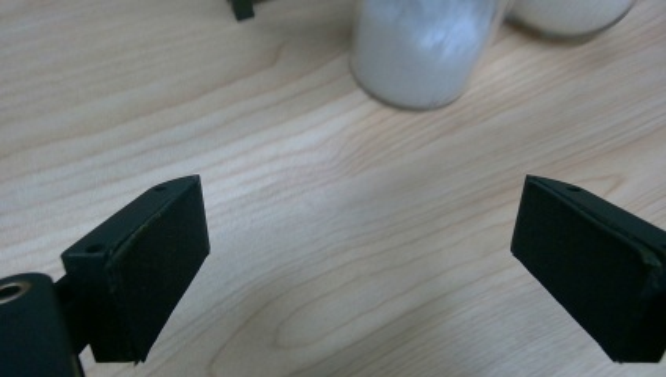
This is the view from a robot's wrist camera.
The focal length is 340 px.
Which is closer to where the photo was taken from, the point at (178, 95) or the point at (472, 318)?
The point at (472, 318)
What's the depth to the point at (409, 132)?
About 17.4 centimeters
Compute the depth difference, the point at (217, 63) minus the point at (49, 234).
About 4.8 centimeters
